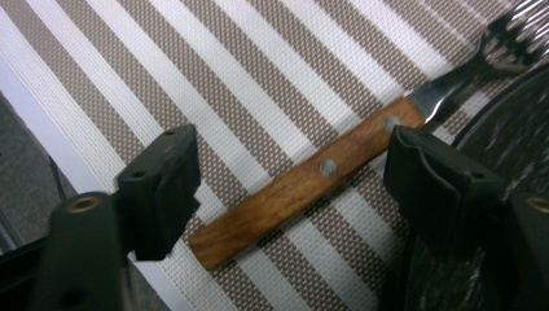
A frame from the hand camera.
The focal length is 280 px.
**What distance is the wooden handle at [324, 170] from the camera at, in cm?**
10.4 cm.

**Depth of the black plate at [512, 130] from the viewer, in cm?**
9.6 cm.

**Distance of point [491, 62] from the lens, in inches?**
4.7 in.

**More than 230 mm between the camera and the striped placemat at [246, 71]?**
No.

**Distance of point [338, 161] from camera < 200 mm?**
Yes.

